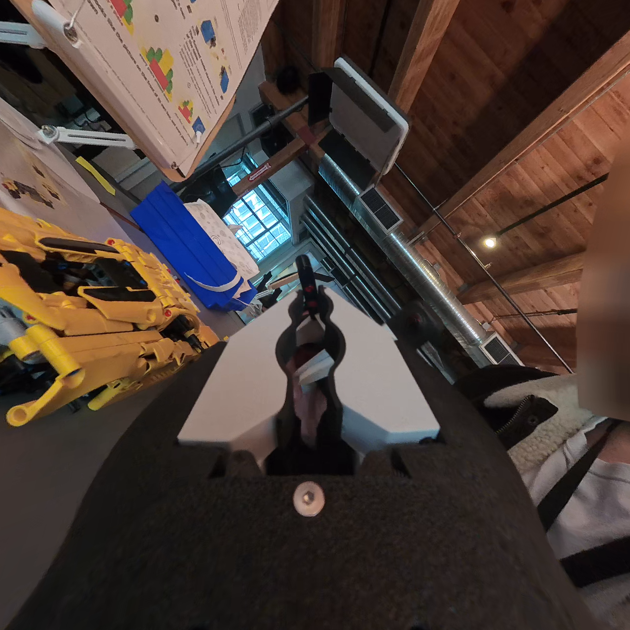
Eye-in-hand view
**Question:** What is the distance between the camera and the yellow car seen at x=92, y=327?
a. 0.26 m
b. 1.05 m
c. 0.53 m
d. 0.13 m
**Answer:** d. 0.13 m

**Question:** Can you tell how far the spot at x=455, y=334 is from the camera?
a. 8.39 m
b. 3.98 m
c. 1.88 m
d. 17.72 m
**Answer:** b. 3.98 m

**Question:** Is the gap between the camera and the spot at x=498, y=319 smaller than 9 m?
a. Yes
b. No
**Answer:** a. Yes

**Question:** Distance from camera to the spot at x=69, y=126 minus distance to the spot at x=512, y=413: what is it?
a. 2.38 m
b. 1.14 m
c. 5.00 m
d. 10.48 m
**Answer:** a. 2.38 m

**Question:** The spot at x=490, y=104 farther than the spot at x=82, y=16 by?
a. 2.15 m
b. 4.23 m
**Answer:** a. 2.15 m

